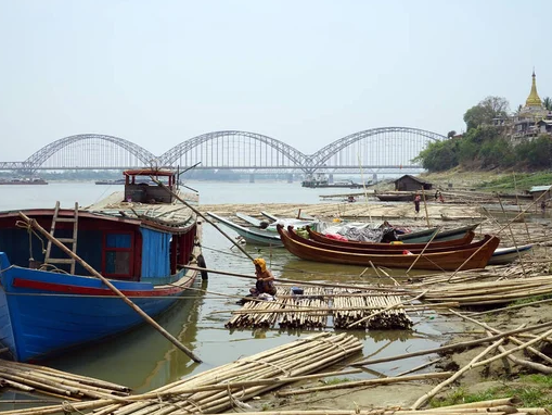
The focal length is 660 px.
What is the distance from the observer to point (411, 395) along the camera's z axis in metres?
6.70

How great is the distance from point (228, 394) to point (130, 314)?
14.1 feet

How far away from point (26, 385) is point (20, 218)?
9.46ft

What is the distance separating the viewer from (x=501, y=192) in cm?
5157

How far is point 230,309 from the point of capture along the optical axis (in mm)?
13253

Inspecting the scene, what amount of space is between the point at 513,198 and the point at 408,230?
93.3ft

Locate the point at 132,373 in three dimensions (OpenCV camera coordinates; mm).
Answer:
(-2011, 2323, 9263)

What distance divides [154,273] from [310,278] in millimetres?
6575

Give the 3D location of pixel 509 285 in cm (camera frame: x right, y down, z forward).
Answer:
(393, 131, 1109)

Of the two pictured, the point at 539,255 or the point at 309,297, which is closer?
the point at 309,297

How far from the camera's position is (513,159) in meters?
70.0

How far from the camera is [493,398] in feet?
19.1

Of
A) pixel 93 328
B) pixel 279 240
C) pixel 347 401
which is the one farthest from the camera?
pixel 279 240

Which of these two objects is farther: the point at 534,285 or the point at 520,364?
the point at 534,285

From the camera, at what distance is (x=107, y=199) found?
17.0 meters

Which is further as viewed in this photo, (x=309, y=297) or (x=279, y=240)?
(x=279, y=240)

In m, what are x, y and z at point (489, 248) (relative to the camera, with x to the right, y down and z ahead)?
(5.19, 0.99, 16.00)

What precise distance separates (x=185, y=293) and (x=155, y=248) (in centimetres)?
337

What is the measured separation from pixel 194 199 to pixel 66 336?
11.2m

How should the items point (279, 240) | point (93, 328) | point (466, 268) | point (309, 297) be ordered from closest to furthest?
point (93, 328)
point (309, 297)
point (466, 268)
point (279, 240)

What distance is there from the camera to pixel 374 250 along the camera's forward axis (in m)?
18.1

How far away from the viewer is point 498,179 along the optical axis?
63.4 metres

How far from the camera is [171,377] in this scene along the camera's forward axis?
912 centimetres
